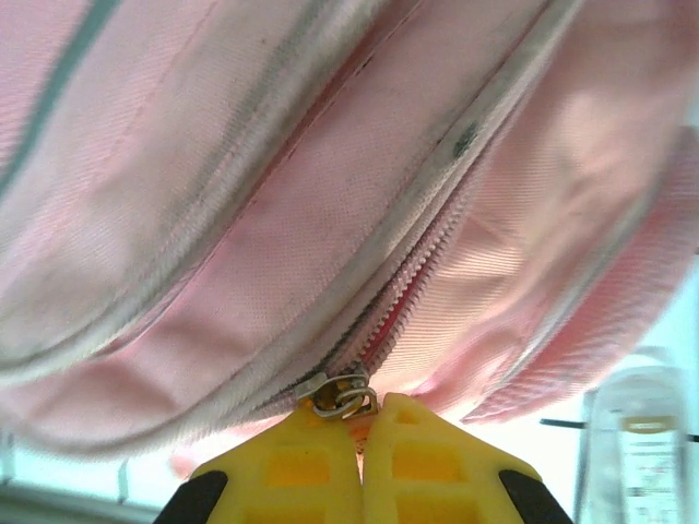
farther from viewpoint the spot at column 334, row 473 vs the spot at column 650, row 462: The spot at column 650, row 462.
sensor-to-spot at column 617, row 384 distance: 23.0 cm.
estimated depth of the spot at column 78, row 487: 31.8 cm.
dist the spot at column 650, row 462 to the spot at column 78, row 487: 37.9 cm.
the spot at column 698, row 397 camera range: 22.3 cm.
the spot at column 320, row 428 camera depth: 7.7 cm.
